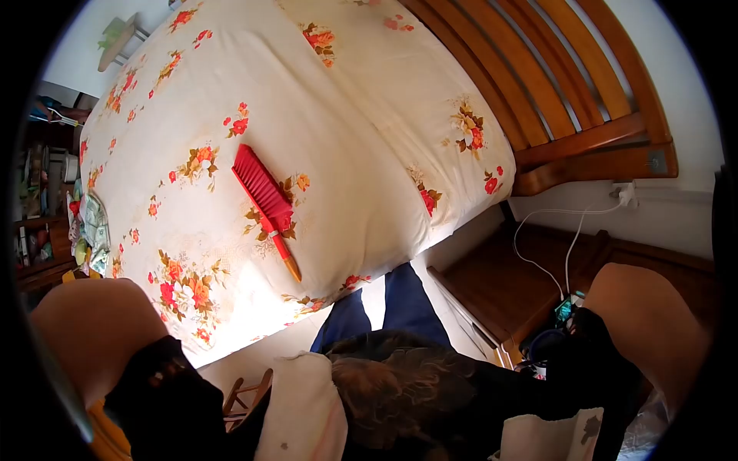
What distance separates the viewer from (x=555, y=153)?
535mm

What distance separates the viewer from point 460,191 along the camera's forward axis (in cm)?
72.0

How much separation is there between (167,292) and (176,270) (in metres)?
0.137

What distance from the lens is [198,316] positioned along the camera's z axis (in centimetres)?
68.1

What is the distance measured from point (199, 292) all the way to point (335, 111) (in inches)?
31.40

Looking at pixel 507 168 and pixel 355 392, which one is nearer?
pixel 355 392

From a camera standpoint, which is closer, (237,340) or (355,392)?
(355,392)

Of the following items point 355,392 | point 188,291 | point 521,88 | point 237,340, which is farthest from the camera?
point 237,340

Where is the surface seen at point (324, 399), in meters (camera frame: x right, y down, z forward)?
(-0.042, 0.158, 0.165)

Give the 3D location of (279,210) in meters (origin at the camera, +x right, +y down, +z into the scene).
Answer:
(-0.270, -0.041, 0.655)

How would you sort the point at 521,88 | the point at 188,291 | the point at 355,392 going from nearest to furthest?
the point at 355,392, the point at 521,88, the point at 188,291

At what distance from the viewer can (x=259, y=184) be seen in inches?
25.11

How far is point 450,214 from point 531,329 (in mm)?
458

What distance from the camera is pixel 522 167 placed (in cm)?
72.4

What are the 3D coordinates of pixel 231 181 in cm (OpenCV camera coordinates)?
(-46.0, -14.0, 67.0)

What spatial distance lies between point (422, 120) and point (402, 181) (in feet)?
0.708

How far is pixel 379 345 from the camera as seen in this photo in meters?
0.416

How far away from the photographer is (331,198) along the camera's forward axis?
0.689 metres

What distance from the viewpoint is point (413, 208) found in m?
0.708

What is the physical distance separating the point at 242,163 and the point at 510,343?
0.953 metres

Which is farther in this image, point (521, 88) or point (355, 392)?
point (521, 88)

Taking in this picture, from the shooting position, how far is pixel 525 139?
60.5 centimetres

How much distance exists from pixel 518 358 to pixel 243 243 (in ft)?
3.092
